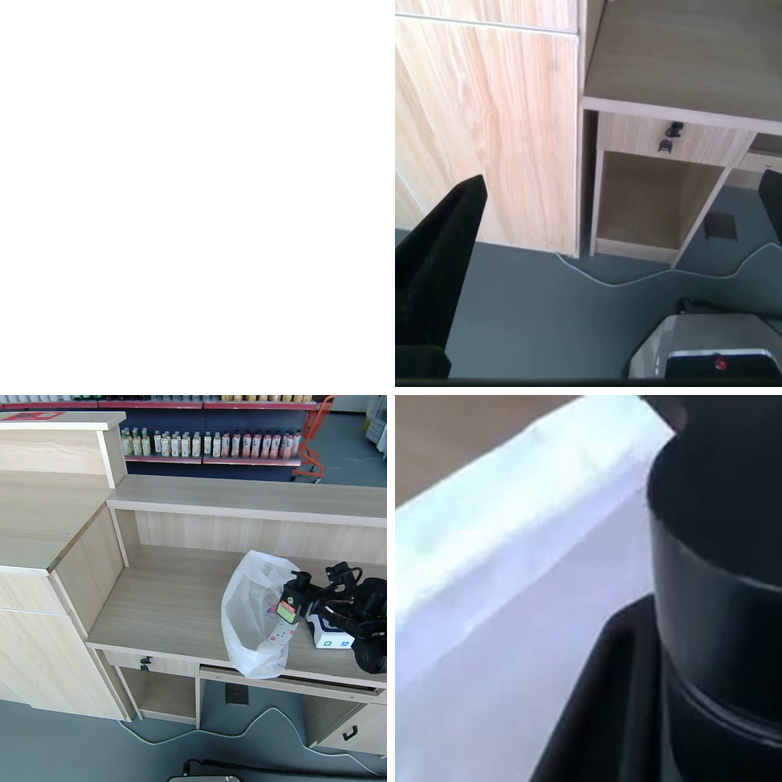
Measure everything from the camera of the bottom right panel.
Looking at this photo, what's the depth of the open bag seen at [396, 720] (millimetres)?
267mm.
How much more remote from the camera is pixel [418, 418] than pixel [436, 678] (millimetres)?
278mm.
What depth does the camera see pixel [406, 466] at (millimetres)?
505mm.
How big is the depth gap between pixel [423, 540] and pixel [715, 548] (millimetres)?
180mm.
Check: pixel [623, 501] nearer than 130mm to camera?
No.
